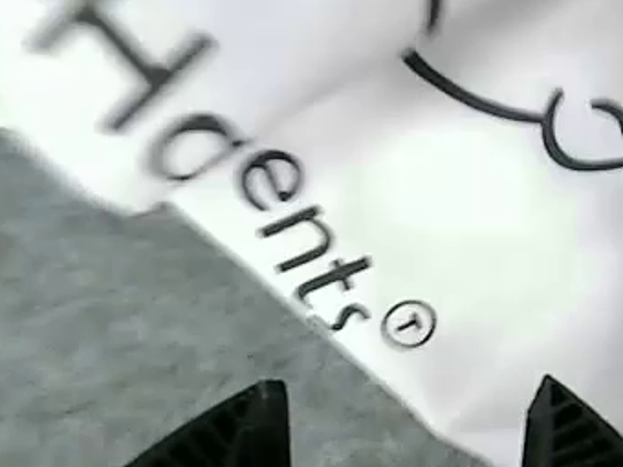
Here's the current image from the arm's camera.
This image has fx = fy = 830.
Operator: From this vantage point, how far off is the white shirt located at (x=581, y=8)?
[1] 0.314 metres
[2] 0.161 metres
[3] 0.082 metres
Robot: [2] 0.161 metres
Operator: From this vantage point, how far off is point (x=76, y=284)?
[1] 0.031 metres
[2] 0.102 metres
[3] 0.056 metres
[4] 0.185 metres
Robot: [4] 0.185 metres
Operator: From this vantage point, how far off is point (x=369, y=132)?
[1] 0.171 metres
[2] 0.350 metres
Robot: [1] 0.171 metres
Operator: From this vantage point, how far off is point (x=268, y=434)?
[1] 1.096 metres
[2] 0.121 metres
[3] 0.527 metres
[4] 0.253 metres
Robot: [2] 0.121 metres
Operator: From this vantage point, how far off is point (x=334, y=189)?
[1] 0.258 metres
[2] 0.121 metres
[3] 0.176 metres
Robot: [3] 0.176 metres
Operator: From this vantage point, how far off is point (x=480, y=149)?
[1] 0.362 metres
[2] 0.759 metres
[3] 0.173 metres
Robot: [3] 0.173 metres
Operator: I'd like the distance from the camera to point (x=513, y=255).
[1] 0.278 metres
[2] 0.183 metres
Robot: [2] 0.183 metres
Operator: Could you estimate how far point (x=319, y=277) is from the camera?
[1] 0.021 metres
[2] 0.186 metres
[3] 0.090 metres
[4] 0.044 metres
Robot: [2] 0.186 metres
